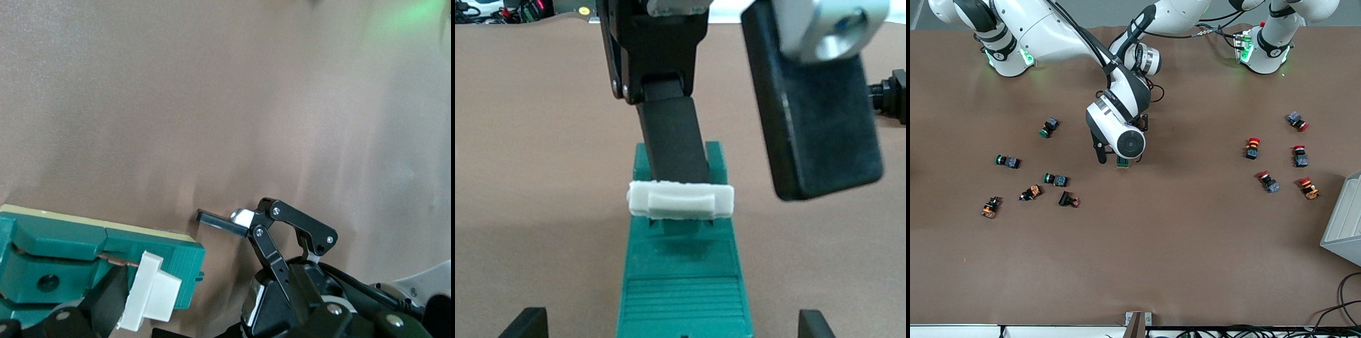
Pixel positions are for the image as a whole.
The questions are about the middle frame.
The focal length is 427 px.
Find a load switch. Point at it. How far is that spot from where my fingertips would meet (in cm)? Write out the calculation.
Where the fingertips would meet: pixel (673, 333), depth ≈ 16.4 cm
Load switch: pixel (679, 299), depth ≈ 14.2 cm
Ahead = object depth - fingertip depth = 14.2 - 16.4 = -2.2 cm
Right of the fingertips ≈ 0.4 cm
Down from the fingertips ≈ -2.0 cm
Total distance = sqrt(ahead^2 + right^2 + down^2) = sqrt((-2.2)^2 + 0.4^2 + (-2.0)^2) = 3.0 cm
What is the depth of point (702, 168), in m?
0.170
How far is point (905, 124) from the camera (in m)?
0.348
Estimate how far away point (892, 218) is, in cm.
23.4
